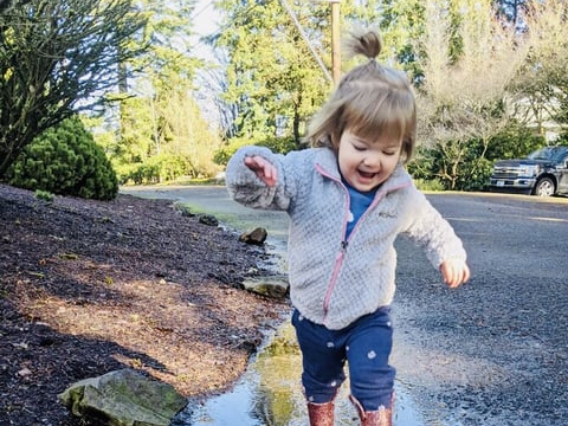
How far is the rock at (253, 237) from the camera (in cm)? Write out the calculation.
Edge pixels: (239, 236), (267, 236)
Actual size: about 38.0 cm
Size in pixels = 267 - 239 = 28 px
Focal length: about 670 px
Depth = focal length * actual size / size in pixels = 670 * 38.0 / 28 = 909.3 cm
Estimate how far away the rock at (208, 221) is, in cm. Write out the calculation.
Edge pixels: (198, 217), (218, 222)
Actual size: about 34.2 cm
Size in pixels = sqrt((218 - 198)^2 + (222 - 217)^2) = 21 px
Depth = focal length * actual size / size in pixels = 670 * 34.2 / 21 = 1091.1 cm
